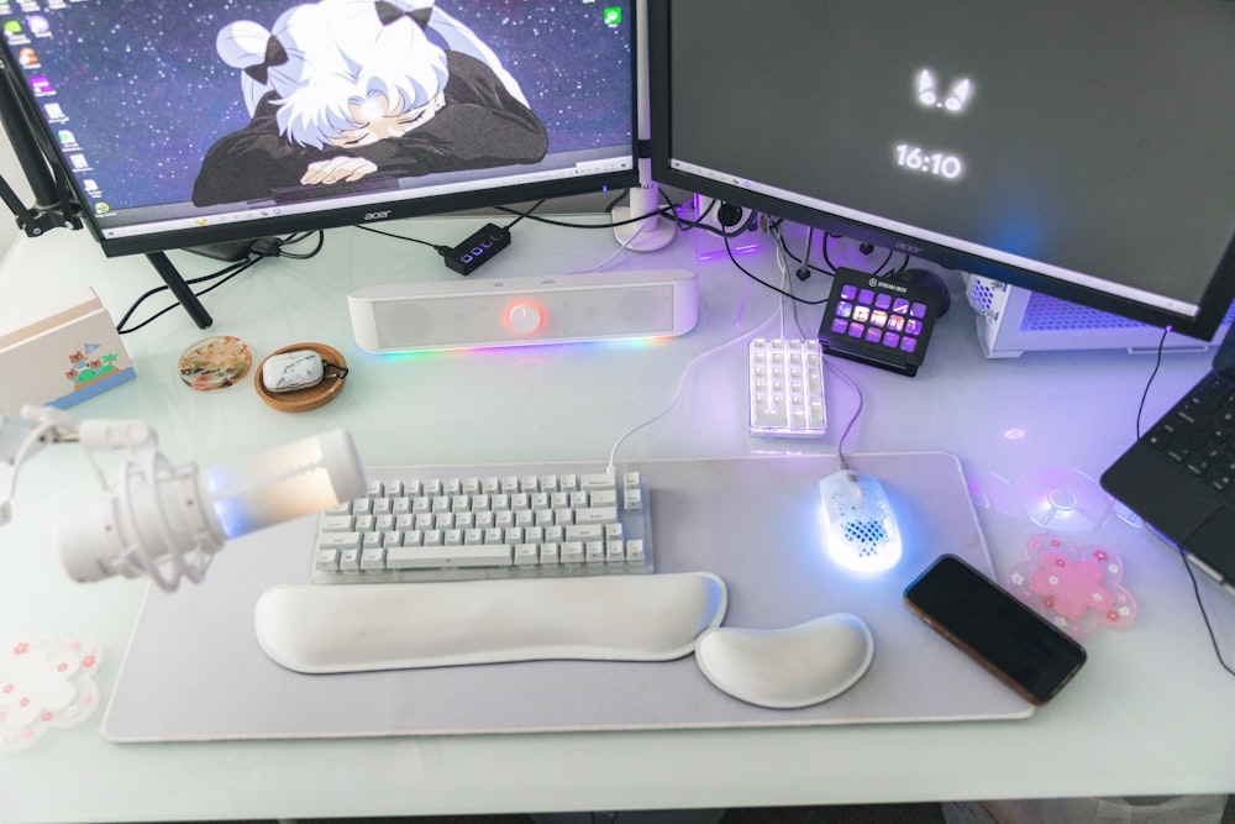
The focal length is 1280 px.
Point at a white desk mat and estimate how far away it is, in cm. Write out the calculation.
Pixel: (688, 535)
Edge pixels: (117, 683), (984, 565)
Size in the image = sqrt((984 - 117)**2 + (683 - 565)**2) = 875 px
Actual size ~ 76.2 cm
Distance from the camera = focal length * actual size / size in the image = 1280 * 76.2 / 875 = 111.5 cm
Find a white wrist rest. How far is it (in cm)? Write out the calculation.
Pixel: (489, 620)
Edge pixels: (259, 631), (723, 609)
Size in the image = sqrt((723 - 259)**2 + (631 - 609)**2) = 465 px
Actual size ~ 40.7 cm
Distance from the camera = focal length * actual size / size in the image = 1280 * 40.7 / 465 = 112.0 cm
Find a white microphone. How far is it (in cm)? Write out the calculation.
Pixel: (195, 503)
Edge pixels: (54, 535), (361, 466)
Size in the image = sqrt((361 - 54)**2 + (535 - 466)**2) = 315 px
Actual size ~ 22.5 cm
Distance from the camera = focal length * actual size / size in the image = 1280 * 22.5 / 315 = 91.4 cm
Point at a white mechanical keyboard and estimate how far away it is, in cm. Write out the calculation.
Pixel: (487, 525)
Edge pixels: (316, 535), (650, 515)
Size in the image = sqrt((650 - 316)**2 + (535 - 515)**2) = 335 px
Actual size ~ 30.9 cm
Distance from the camera = focal length * actual size / size in the image = 1280 * 30.9 / 335 = 118.1 cm
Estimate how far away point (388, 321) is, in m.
1.359
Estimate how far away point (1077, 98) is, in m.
1.091
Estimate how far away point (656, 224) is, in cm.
151.4
